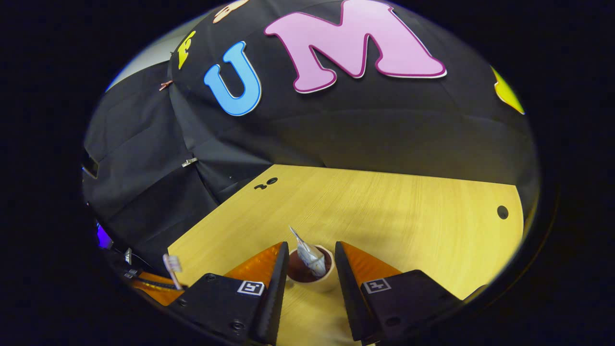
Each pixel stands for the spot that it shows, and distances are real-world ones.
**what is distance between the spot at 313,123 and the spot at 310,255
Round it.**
That's roughly 39 cm.

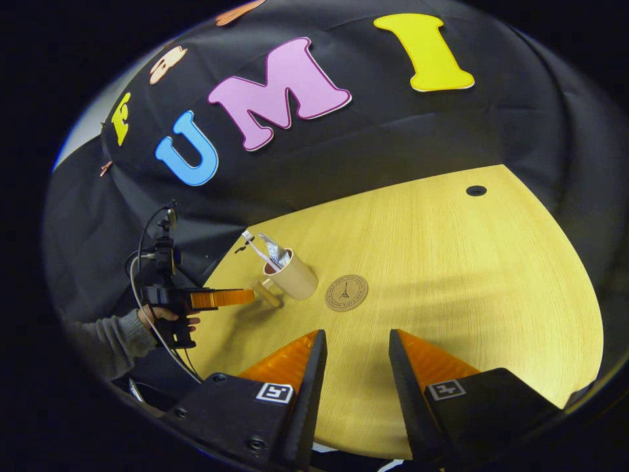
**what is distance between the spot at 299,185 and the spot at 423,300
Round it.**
That's roughly 57 cm.

